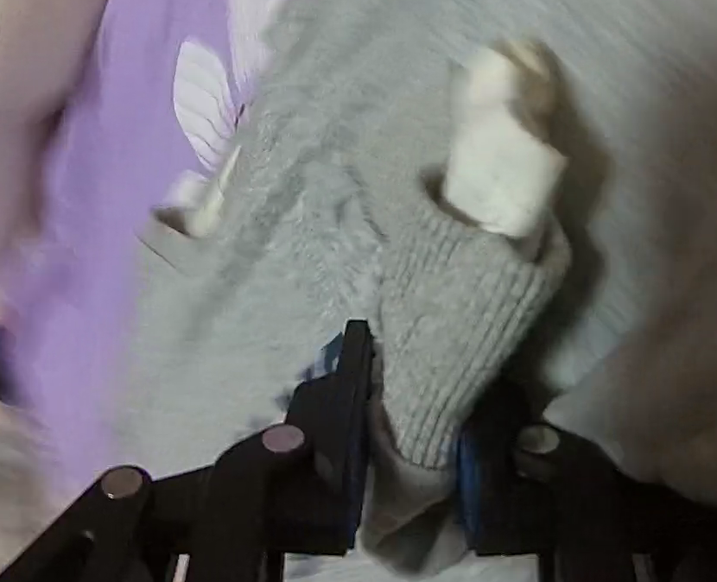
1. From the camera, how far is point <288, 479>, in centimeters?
About 8.0 cm.
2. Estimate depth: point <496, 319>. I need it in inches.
Looks like 3.4 in.
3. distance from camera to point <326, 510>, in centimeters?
7.5 cm or so.
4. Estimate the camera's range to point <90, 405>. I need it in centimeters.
The camera is 40.9 cm from point <90, 405>.
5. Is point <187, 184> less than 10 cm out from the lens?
No.
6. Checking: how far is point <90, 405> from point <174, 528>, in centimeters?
I'd say 39.6 cm.
